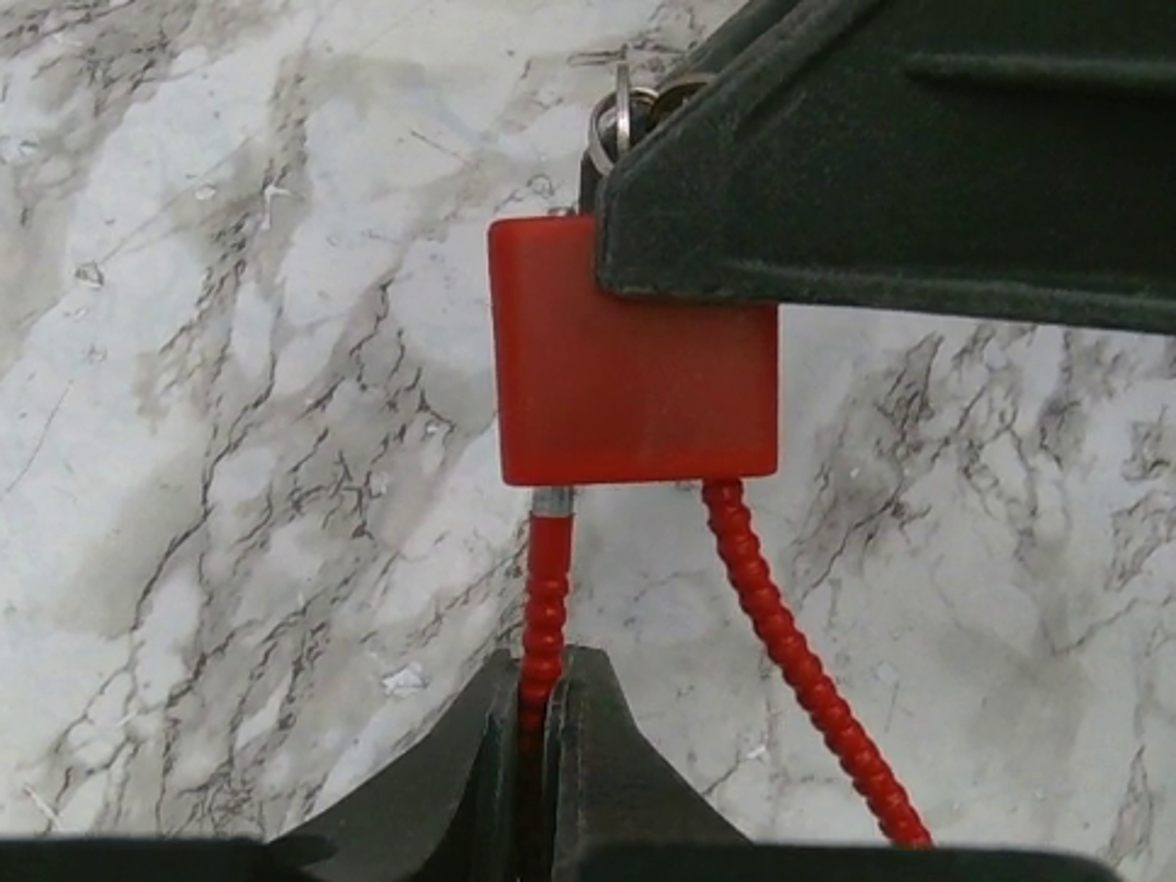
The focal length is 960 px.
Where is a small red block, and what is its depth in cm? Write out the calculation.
Position in the image: (620, 392)
Edges: (496, 353), (775, 342)
Size in pixels = √((775 − 496)² + (353 − 342)²) = 279 px
Physical size ≈ 3.2 cm
Depth = focal length × physical size ÷ size in pixels = 960 × 3.2 ÷ 279 = 11.0 cm
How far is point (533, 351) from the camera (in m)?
0.109
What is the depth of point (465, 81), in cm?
30.8
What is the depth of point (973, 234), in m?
0.099
